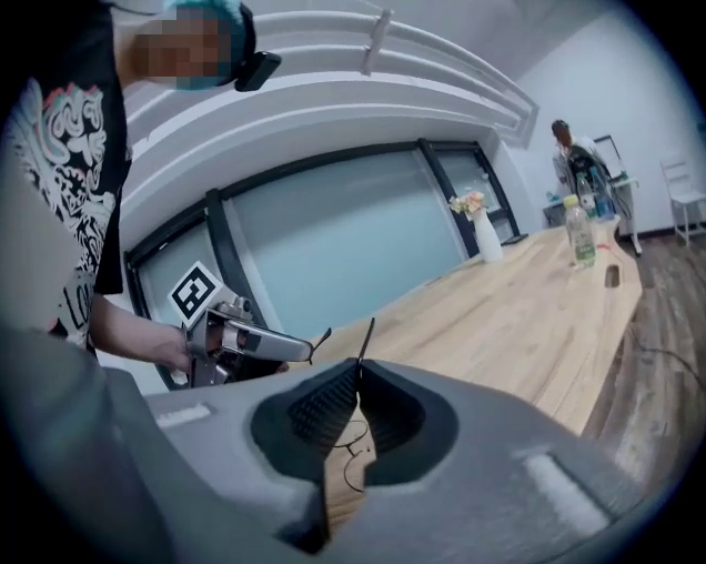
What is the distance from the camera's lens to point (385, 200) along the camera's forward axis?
4.306ft

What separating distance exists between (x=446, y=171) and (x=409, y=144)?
1.708 feet

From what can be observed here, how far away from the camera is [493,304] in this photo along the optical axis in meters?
0.34

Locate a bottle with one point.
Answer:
(575, 232)

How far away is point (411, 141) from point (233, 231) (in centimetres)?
181.5

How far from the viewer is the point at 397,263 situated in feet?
4.31

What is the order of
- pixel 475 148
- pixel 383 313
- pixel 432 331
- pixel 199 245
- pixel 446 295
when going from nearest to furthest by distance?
pixel 432 331 < pixel 446 295 < pixel 383 313 < pixel 199 245 < pixel 475 148

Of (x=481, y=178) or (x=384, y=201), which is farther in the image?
(x=481, y=178)

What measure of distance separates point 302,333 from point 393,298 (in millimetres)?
738

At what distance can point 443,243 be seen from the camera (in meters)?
1.41

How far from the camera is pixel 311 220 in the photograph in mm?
1197

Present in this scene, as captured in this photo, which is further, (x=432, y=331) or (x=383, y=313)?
(x=383, y=313)

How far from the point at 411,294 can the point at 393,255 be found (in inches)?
22.86

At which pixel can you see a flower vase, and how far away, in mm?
[477,225], 654 mm

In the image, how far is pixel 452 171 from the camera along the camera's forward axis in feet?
4.97

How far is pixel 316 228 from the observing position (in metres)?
1.20

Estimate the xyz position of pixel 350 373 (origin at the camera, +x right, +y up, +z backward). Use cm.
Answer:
(-0.2, -5.8, -9.9)

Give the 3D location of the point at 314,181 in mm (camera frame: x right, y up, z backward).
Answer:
(-305, 797, -1201)

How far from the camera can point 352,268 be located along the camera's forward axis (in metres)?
1.25
